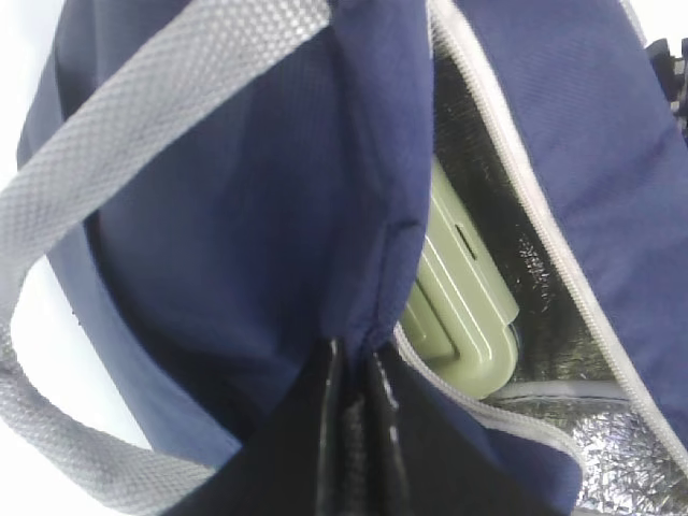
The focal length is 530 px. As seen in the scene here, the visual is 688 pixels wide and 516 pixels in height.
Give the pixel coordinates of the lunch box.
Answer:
(457, 296)

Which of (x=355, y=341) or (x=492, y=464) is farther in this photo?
(x=355, y=341)

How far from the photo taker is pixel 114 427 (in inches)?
10.09

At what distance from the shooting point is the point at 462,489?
0.215ft

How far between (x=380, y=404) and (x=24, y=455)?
8.54 inches

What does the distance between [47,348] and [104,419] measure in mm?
43

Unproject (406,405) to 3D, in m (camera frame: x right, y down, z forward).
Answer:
(0.010, 0.028, 0.088)

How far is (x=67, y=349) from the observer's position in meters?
0.25

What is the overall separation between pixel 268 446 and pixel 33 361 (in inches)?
8.42

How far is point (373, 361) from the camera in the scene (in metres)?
0.10

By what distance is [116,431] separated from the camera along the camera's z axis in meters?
0.26

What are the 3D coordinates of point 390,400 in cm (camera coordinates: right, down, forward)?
(0.8, 2.7, 9.0)

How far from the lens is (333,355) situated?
10.4cm

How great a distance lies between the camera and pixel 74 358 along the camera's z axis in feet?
0.83

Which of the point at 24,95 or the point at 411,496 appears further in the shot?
the point at 24,95

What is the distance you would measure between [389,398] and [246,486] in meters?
0.03

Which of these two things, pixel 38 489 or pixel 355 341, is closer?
pixel 355 341

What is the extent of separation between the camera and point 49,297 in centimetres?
25.1
